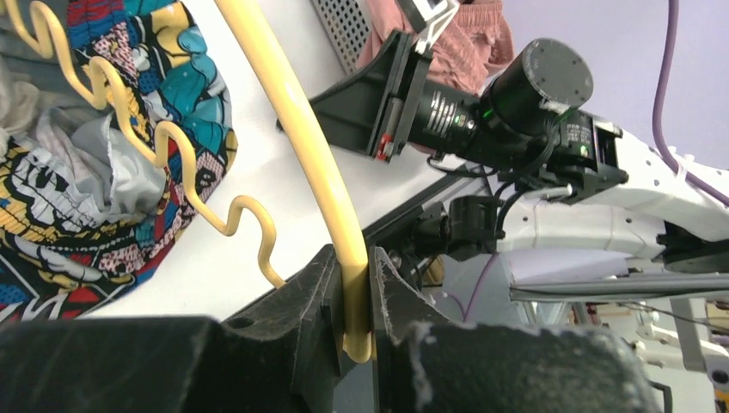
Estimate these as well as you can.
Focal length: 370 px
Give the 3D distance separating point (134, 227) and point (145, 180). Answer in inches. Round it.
2 in
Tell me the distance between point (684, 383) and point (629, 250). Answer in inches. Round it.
64 in
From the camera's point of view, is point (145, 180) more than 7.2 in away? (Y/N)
Y
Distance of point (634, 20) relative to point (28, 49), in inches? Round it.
31 in
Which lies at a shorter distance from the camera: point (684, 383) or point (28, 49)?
point (28, 49)
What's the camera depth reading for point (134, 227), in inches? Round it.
13 in
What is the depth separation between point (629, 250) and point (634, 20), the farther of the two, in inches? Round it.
6 in
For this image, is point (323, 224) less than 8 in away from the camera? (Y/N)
N
